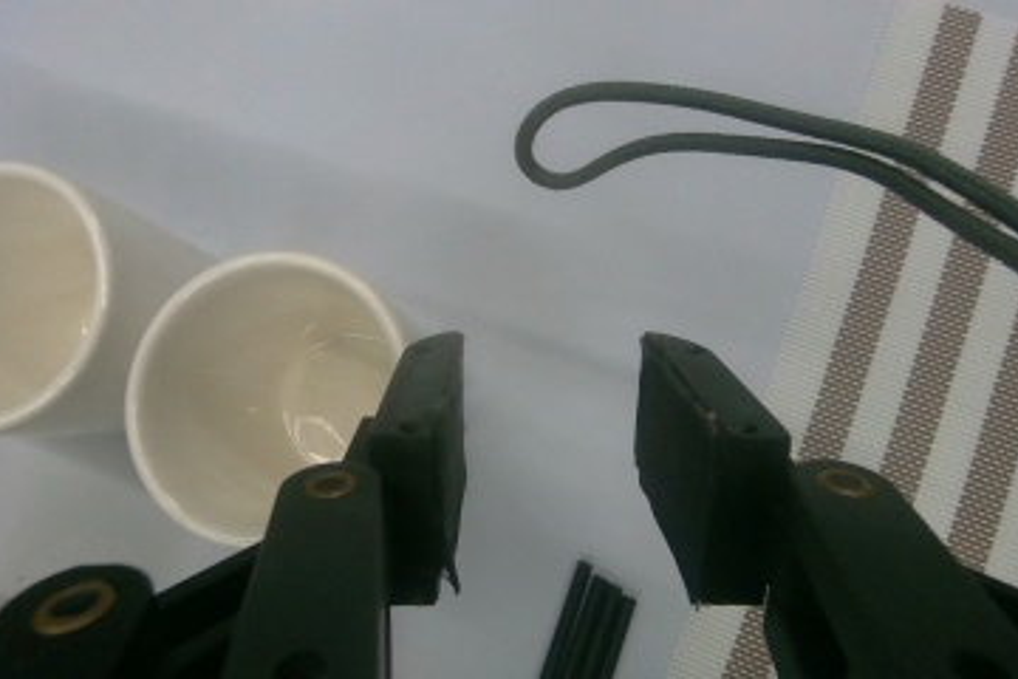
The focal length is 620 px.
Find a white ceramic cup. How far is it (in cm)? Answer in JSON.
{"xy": [253, 408], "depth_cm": 18.8}
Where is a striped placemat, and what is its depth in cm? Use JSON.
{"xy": [937, 389], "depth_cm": 17.8}
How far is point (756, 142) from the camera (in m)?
0.192
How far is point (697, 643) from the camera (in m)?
0.176
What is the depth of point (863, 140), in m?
0.189
